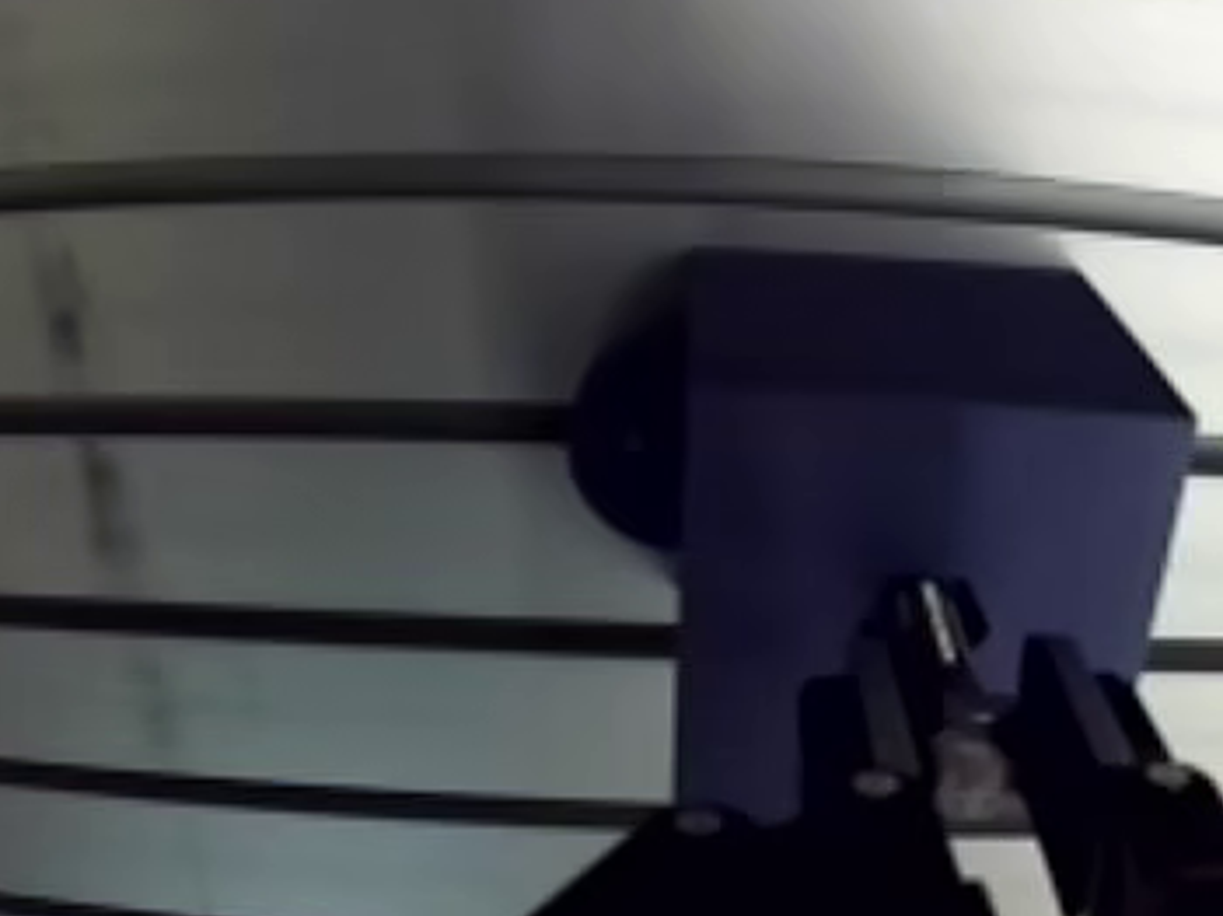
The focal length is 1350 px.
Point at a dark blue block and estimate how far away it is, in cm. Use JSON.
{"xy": [934, 410], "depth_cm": 18.6}
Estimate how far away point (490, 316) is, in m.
0.252
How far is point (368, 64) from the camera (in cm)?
22.6
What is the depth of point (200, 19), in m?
0.220
